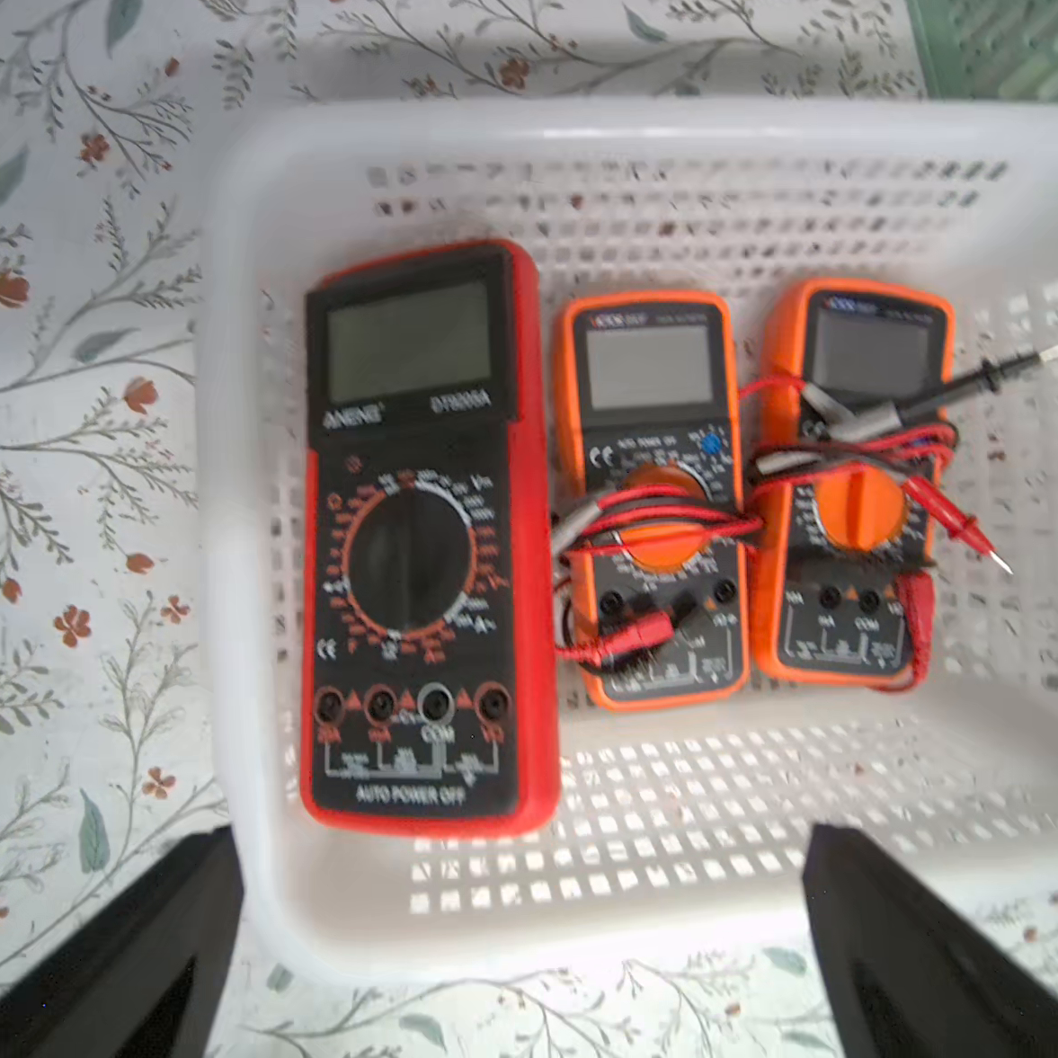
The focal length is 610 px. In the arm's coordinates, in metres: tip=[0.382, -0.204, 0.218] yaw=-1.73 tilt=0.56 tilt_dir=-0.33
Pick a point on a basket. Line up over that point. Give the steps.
Basket: at (680, 120)
Spot straight below the gripper: (483, 721)
Offset right in the picture ≈ 0.067 m
Offset up in the picture ≈ 0.185 m
Picture right, in the arm's axes = (cos(yaw), sin(yaw)) = (cos(-1.73), sin(-1.73)) = (-0.159, -0.987)
Picture up, in the arm's axes = (-sin(yaw), cos(yaw)) = (0.987, -0.159)
Move = offset right · picture right + offset up · picture up = 0.067 · (-0.159, -0.987) + 0.185 · (0.987, -0.159) = (0.172, -0.096) m
Target = tip + move = (0.382, -0.204) + (0.172, -0.096) = (0.554, -0.300) m
Distance to move = √(0.172² + (-0.096)²) = 0.197 m
Already lined up (within 0.02 m)? 0.197 ≥ 0.02, so no
